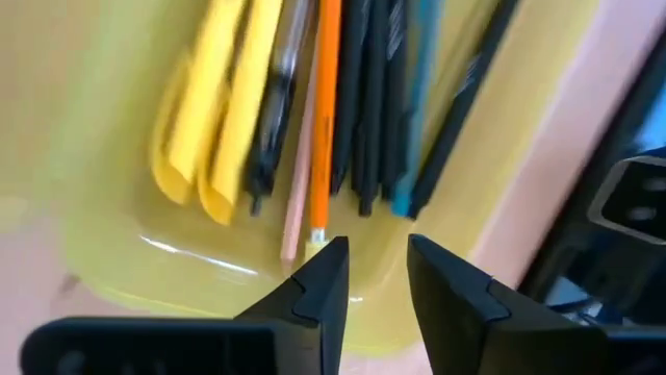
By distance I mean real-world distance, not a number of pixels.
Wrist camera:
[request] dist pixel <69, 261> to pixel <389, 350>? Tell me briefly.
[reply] Close to 15.8 centimeters.
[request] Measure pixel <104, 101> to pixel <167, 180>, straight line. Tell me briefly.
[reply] About 3.3 centimeters.
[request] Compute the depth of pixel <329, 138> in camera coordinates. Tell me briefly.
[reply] The depth is 13.2 centimeters.
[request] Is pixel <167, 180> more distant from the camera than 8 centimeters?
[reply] Yes
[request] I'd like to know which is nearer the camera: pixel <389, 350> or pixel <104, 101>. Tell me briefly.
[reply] I'd say pixel <104, 101>.
